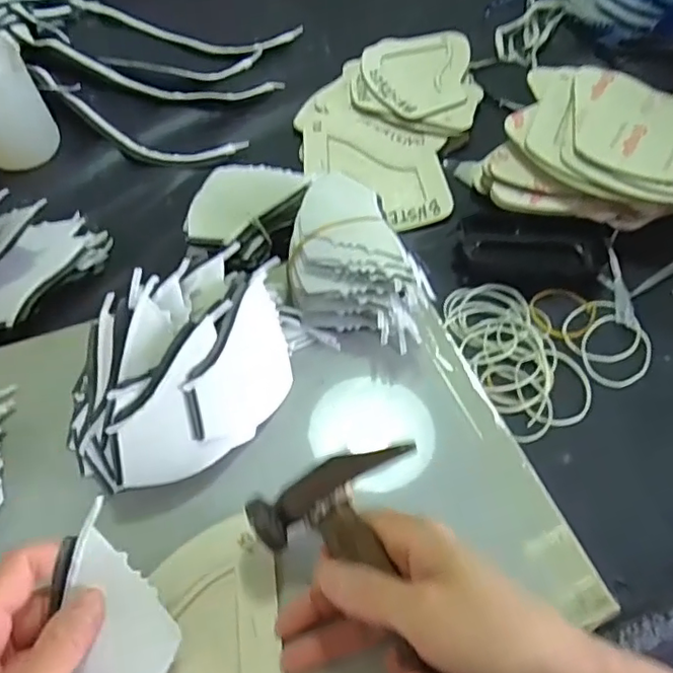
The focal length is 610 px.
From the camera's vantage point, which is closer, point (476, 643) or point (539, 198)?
point (476, 643)

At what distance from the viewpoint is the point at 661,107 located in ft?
1.629

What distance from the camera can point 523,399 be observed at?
410 mm

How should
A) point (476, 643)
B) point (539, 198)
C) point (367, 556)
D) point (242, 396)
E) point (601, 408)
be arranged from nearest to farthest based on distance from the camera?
1. point (476, 643)
2. point (367, 556)
3. point (242, 396)
4. point (601, 408)
5. point (539, 198)

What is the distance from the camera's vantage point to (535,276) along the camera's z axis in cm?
46.5

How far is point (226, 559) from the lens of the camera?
0.332 meters

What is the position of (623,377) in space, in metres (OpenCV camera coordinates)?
(0.200, 0.029, 0.422)

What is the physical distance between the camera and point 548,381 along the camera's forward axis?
1.359 ft

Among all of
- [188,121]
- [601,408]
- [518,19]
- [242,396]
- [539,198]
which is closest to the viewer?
[242,396]

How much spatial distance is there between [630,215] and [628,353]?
11.3 cm

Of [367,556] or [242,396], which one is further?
[242,396]

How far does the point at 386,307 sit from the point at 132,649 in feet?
0.751

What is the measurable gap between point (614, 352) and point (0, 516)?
0.404 m

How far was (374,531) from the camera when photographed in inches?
11.76

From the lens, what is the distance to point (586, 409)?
0.407 m

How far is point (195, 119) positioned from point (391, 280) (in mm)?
297

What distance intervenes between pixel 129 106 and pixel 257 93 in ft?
0.395

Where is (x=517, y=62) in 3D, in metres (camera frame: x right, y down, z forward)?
(0.183, -0.278, 0.615)

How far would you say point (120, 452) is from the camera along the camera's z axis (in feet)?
1.076

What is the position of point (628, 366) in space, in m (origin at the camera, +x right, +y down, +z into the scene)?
(0.206, 0.021, 0.429)

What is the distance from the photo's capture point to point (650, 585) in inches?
13.35

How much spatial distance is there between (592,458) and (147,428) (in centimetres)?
27.4

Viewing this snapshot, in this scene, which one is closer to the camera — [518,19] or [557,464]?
[557,464]
